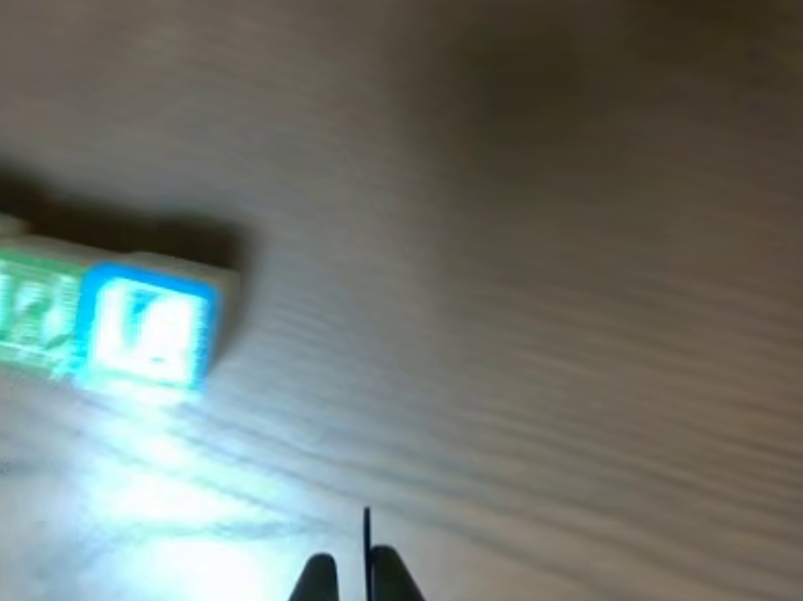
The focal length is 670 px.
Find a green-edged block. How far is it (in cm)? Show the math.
Location: (21, 286)
Opposite edges: (13, 368), (34, 255)
Apparent span = √((34 − 13)² + (368 − 255)²) = 115 px
Actual span ≈ 2.9 cm
Depth = focal length × actual span ÷ apparent span = 670 × 2.9 ÷ 115 = 16.9 cm
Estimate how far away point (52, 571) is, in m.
0.210
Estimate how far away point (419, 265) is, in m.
0.184
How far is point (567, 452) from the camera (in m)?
0.195
